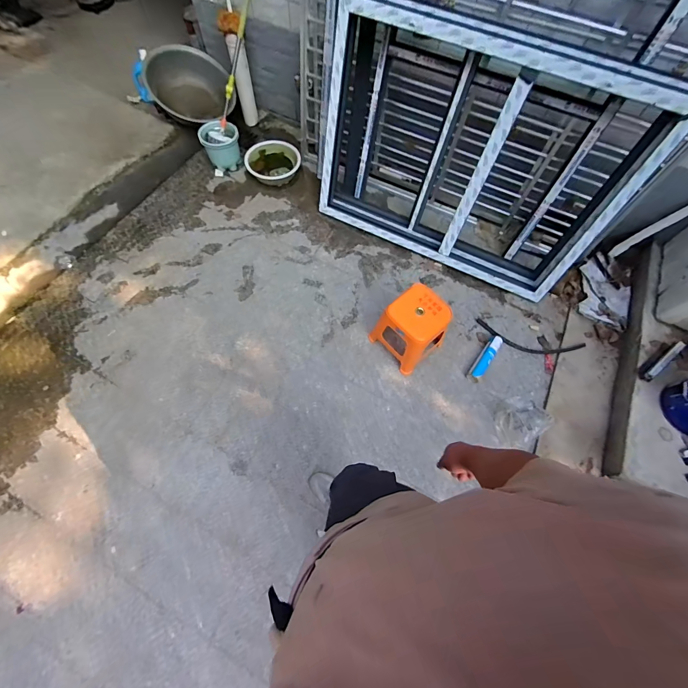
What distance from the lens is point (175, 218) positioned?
2.054m

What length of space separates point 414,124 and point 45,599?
112.44 inches

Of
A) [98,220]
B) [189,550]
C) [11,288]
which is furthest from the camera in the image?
[98,220]

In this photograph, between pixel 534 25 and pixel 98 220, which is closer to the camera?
pixel 534 25

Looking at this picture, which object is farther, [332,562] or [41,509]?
[41,509]

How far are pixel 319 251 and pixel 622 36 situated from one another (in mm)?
1575

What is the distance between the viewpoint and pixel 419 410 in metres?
1.628

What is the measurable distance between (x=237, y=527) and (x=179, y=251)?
5.070 feet

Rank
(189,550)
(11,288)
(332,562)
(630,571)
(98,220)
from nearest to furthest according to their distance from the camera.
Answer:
(630,571)
(332,562)
(189,550)
(11,288)
(98,220)

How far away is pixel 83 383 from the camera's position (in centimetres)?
161.7

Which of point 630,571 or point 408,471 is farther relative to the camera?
point 408,471

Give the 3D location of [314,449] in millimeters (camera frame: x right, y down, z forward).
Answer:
(-139, 505, 1551)

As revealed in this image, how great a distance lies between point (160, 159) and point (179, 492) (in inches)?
83.54

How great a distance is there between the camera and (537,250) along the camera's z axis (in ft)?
6.585

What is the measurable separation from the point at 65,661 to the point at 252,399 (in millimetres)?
1151

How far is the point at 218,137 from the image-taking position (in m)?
2.102

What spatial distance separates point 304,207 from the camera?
2131 millimetres

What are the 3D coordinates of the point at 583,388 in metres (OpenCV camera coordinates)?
(1.221, 0.228, 1.656)

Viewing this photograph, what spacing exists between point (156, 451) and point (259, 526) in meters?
0.595

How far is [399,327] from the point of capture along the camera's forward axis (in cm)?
147.8

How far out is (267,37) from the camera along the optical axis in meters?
2.075

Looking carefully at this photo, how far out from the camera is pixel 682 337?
1749 millimetres

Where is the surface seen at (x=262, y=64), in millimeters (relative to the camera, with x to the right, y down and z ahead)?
(-557, -1905, 2209)
